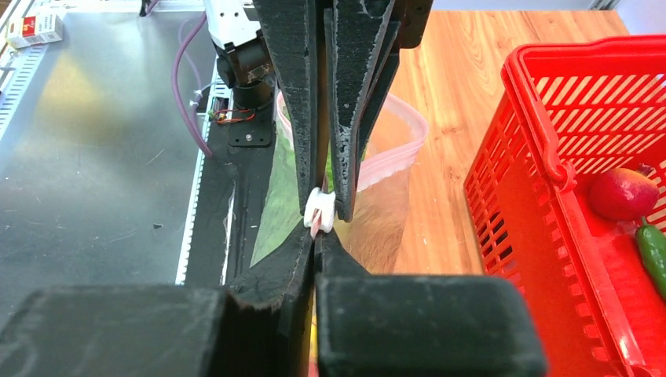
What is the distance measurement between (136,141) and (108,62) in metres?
0.212

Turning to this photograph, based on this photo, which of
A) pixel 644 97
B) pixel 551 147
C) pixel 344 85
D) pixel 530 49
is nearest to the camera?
pixel 344 85

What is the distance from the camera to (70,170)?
534 mm

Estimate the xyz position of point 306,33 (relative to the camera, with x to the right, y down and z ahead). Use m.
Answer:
(-0.007, -0.044, 0.097)

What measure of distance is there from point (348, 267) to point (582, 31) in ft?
2.869

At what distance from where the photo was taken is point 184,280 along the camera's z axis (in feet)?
1.501

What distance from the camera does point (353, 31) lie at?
9.4 cm

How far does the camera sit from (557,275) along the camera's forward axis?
0.954 ft

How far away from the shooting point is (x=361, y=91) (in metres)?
0.105

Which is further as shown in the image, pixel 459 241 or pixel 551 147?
pixel 459 241

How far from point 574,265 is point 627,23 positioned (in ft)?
2.491

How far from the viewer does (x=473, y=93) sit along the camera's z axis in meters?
0.618

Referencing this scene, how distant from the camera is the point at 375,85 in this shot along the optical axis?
0.480ft

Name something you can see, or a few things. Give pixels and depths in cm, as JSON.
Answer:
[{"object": "red apple", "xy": [623, 194], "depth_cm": 45.3}]

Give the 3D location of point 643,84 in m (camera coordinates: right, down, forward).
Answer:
(0.345, -0.112, 0.367)

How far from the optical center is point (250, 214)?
1.654 ft

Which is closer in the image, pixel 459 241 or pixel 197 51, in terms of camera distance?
pixel 459 241

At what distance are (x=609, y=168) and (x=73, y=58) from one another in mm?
958
